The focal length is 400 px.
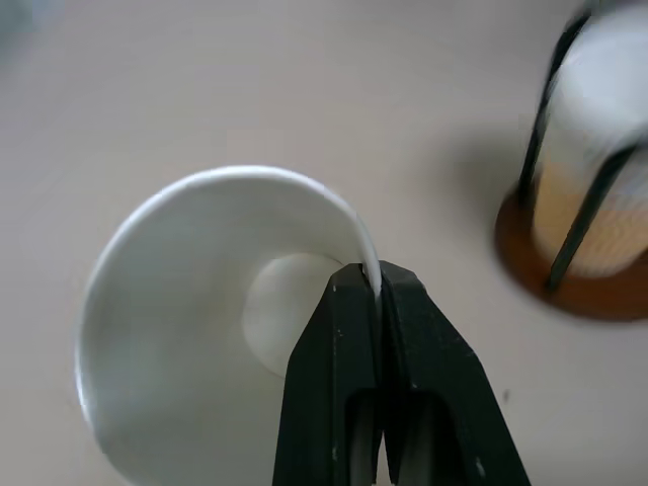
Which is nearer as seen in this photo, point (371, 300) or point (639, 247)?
point (371, 300)

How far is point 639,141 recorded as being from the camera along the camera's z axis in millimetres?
129

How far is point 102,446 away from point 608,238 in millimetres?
201

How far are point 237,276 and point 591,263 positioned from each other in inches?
6.77

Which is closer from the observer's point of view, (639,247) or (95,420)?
(95,420)

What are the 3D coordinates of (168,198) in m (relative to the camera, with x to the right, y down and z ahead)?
(-0.032, -0.010, 0.083)

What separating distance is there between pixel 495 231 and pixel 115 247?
8.48 inches

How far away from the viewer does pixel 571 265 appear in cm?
20.3

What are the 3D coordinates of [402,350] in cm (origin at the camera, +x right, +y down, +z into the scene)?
(1.3, 1.7, 6.4)

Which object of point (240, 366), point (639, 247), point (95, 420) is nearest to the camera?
point (95, 420)

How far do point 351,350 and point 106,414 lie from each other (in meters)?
0.058

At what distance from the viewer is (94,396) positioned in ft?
0.277

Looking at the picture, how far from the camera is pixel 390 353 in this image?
2.65 inches

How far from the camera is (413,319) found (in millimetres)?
69

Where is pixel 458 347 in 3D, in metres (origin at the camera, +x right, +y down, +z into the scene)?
(0.022, 0.017, 0.065)

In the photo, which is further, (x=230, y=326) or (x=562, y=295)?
(x=562, y=295)

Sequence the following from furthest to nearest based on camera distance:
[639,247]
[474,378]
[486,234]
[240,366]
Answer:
[486,234], [639,247], [240,366], [474,378]

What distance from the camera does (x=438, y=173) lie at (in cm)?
26.8

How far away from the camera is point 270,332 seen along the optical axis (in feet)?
0.469

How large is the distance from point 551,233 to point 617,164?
0.226 ft

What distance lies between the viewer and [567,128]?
15.4 centimetres

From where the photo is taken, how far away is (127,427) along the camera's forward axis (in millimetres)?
85

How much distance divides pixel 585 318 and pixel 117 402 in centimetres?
21.7
